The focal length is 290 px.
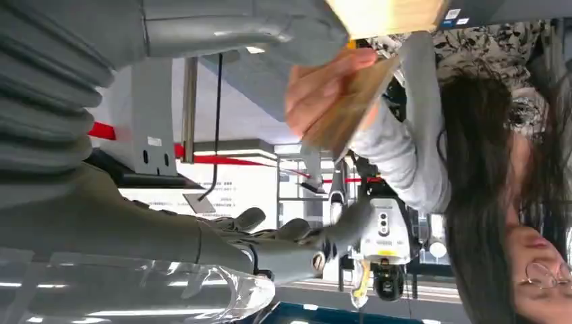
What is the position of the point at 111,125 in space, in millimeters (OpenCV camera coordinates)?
(-612, -136, 1013)

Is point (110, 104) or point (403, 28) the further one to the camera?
point (110, 104)

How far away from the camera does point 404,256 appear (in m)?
1.638

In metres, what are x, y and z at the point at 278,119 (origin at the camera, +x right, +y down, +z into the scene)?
(-0.099, -0.569, 3.758)

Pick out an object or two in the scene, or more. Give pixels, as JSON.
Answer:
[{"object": "tan card", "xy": [357, 101]}]

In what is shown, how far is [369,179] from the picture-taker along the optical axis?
1.869 meters

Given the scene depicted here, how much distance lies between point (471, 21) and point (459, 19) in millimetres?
22

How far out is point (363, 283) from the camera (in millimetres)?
1716

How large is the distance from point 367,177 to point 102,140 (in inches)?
56.55

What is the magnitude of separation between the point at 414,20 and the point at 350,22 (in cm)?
10.9

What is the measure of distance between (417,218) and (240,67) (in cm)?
171.1

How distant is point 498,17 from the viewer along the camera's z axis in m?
0.470

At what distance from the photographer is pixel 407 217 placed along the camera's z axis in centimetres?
167.8

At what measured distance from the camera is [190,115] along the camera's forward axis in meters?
1.412

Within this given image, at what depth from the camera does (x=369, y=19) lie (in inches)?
19.59

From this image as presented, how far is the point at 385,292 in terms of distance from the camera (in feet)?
5.793

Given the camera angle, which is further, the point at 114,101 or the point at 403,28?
the point at 114,101
